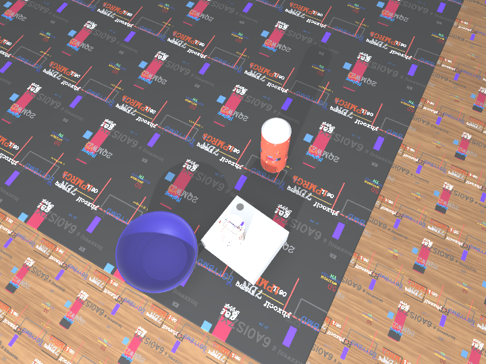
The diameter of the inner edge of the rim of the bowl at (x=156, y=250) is 13.7 centimeters.
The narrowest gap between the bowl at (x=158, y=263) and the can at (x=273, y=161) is 19.3 centimeters.
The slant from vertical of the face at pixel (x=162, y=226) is 33 deg.
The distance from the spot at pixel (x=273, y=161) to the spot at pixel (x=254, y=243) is 16.5 centimeters.
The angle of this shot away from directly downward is 23 deg.
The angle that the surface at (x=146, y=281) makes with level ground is 55 deg.
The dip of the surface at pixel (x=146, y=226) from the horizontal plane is 68 deg.
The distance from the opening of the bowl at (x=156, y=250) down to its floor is 6.5 centimeters.
